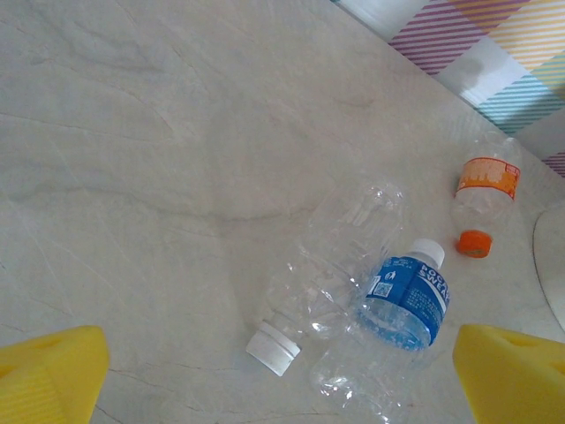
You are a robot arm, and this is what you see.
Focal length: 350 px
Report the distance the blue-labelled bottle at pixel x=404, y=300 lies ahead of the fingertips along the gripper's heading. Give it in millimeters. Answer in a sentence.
Counting only the direction the gripper points, the blue-labelled bottle at pixel x=404, y=300 is ahead of the jaw tips by 127 millimeters.
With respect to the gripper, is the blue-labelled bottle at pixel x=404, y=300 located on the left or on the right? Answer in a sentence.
Relative to the end effector, the blue-labelled bottle at pixel x=404, y=300 falls on the right.
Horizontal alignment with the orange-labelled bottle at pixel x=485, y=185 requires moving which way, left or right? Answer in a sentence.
To line up with the orange-labelled bottle at pixel x=485, y=185, the gripper must shift right.
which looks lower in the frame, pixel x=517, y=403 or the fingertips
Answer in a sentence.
Pixel x=517, y=403 is lower in the frame.
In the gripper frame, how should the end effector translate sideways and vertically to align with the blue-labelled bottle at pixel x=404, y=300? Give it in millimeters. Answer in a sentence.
Aligning the claw with the blue-labelled bottle at pixel x=404, y=300 in the end effector's frame takes 91 millimeters right and 93 millimeters down.
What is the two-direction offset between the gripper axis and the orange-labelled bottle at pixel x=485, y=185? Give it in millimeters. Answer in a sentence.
To line the gripper up with the orange-labelled bottle at pixel x=485, y=185 in its own frame, it should move 231 millimeters right and 68 millimeters down.
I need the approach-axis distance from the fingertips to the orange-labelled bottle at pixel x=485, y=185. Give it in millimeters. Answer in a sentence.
Only counting the approach direction, the orange-labelled bottle at pixel x=485, y=185 is forward of the fingertip plane by 287 millimeters.
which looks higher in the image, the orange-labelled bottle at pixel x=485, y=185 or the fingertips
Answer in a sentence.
The orange-labelled bottle at pixel x=485, y=185 is higher in the image.
